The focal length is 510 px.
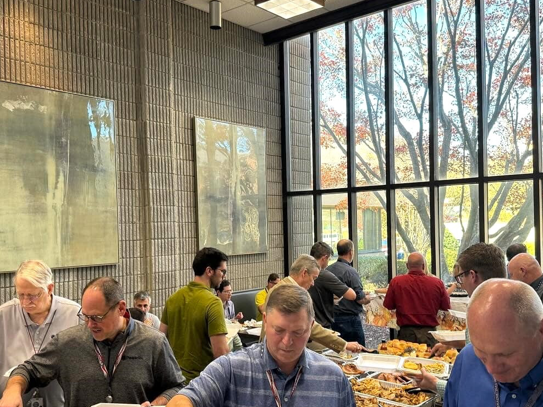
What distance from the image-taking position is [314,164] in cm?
878

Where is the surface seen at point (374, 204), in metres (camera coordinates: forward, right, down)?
(7.94, 1.60, 0.02)

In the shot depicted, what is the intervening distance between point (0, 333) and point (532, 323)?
2861 millimetres

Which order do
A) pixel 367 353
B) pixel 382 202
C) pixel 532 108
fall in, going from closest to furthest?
pixel 367 353
pixel 532 108
pixel 382 202

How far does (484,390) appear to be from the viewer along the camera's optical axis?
180 cm

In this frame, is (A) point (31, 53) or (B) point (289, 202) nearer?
(A) point (31, 53)

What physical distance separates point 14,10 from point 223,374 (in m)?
5.24

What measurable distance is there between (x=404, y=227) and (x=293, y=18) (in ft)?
12.4

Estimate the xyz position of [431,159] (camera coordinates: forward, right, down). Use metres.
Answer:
(7.31, 2.28, -0.62)

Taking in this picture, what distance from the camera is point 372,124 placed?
792 cm

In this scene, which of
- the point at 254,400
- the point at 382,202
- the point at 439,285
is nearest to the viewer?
the point at 254,400

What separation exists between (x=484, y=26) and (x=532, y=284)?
448 centimetres

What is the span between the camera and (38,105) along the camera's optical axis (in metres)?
5.72

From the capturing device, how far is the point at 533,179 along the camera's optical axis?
6.53 meters

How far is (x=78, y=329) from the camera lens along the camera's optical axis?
2.55 meters

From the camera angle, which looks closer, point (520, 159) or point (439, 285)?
point (439, 285)

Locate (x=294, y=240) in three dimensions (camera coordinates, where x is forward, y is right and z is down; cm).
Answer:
(878, 40, 65)

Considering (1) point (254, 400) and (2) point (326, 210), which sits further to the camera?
(2) point (326, 210)

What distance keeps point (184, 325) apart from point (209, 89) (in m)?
4.76

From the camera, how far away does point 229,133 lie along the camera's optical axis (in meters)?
8.00

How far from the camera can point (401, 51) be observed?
25.1ft

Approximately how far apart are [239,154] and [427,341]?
4.25 m

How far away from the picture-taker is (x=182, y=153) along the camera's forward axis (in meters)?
7.32
